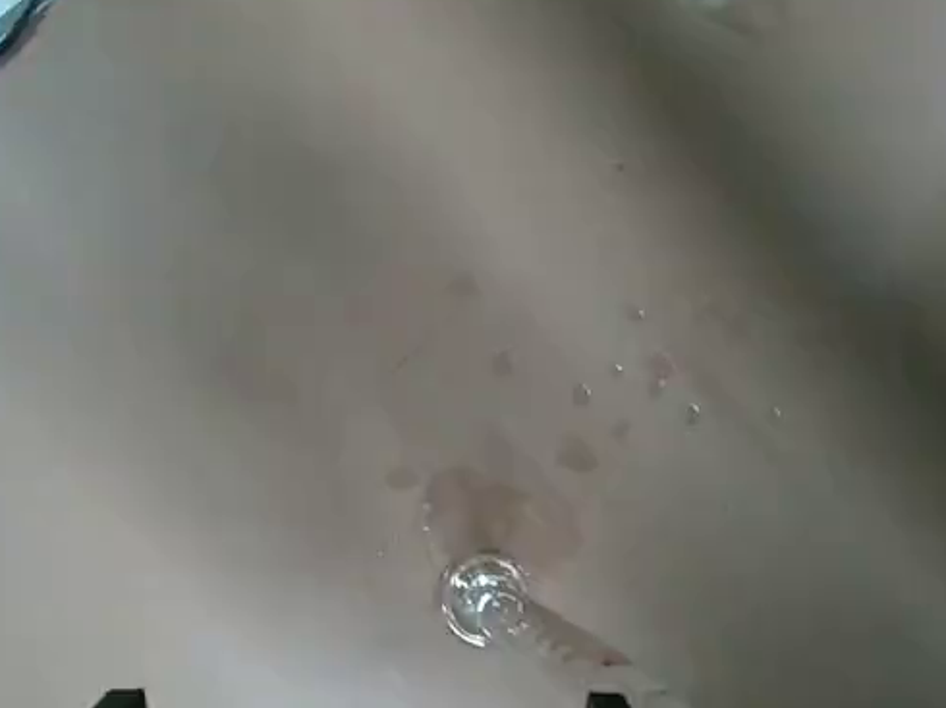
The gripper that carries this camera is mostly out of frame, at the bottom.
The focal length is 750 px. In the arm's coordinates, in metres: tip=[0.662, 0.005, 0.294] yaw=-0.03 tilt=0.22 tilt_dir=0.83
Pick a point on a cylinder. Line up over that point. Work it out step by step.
Cylinder: pixel (485, 597)
Spot straight below the gripper: (332, 566)
Gap right in the image ≈ 0.094 m
Gap up in the image ≈ -0.020 m
Image right, in the arm's axes = (cos(yaw), sin(yaw)) = (cos(-0.03), sin(-0.03)) = (1.000, -0.030)
Image up, in the arm's axes = (-sin(yaw), cos(yaw)) = (0.030, 1.000)
Move = gap right * image right + gap up * image up = 0.094 * (1.000, -0.030) + (-0.020) * (0.030, 1.000) = (0.093, -0.023) m
Goal = tip + move = (0.662, 0.005) + (0.093, -0.023) = (0.755, -0.018) m
Distance to move = sqrt(0.093^2 + (-0.023)^2) = 0.096 m
Lined up already (within 0.02 m)? 0.096 >= 0.02, so no
